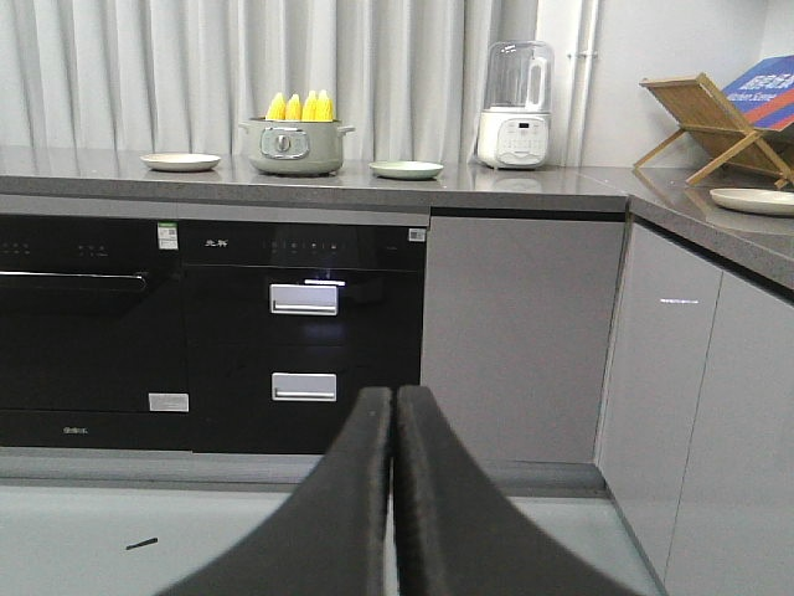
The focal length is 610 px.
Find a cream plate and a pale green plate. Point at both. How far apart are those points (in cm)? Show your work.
Cream plate: at (181, 163), depth ~ 153.9 cm
Pale green plate: at (407, 170), depth ~ 154.7 cm
Difference across the image ~ 56.4 cm
Depth difference = 154.7 - 153.9 = 0.8 cm
Distance = sqrt(difference across the image**2 + depth difference**2) = sqrt(56.4**2 + 0.8**2) = 56.4 cm
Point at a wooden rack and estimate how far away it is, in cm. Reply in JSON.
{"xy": [712, 119], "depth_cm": 164.8}
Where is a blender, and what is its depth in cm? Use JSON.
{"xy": [515, 106], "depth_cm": 186.1}
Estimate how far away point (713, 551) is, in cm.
105.4
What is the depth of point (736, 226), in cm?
107.2
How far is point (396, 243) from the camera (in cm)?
147.4
